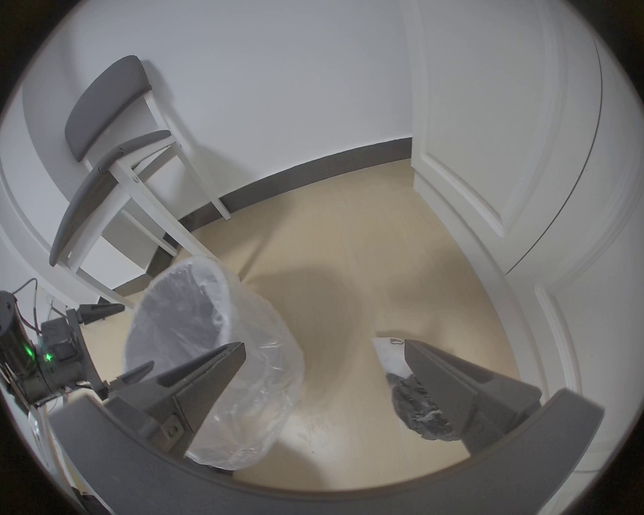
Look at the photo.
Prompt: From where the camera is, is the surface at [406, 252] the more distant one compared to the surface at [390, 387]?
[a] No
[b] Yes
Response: [b] Yes

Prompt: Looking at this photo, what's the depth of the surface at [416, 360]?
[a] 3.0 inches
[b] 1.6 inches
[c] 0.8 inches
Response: [a] 3.0 inches

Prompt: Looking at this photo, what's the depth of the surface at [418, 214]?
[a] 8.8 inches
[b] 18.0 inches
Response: [b] 18.0 inches

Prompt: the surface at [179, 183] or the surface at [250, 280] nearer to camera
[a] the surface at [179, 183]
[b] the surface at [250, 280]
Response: [b] the surface at [250, 280]

